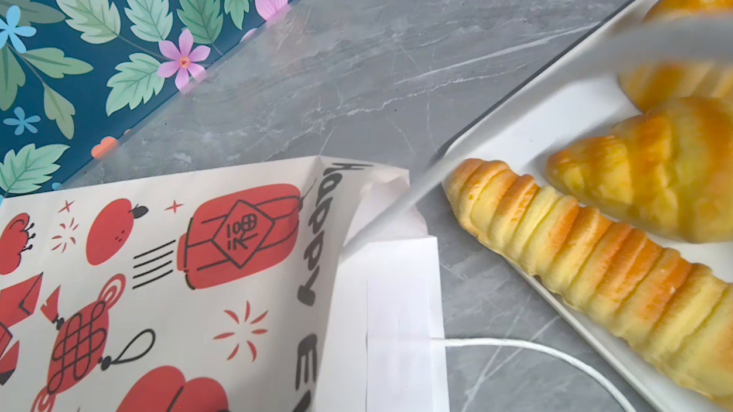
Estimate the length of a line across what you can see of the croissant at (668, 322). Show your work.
Actual span ≈ 4.9 cm
Endpoints: (647, 359), (702, 264)
Span in pixels = √((702 - 647)² + (359 - 264)²) = 110 px
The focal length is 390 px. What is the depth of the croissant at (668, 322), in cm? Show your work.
Depth = focal length × actual span / span in pixels = 390 × 4.9 / 110 = 17.4 cm
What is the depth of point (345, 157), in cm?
32.5
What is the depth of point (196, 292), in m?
0.15
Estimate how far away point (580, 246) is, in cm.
20.4
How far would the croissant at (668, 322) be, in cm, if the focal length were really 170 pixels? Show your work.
Depth = focal length × actual span / span in pixels = 170 × 4.9 / 110 = 7.6 cm
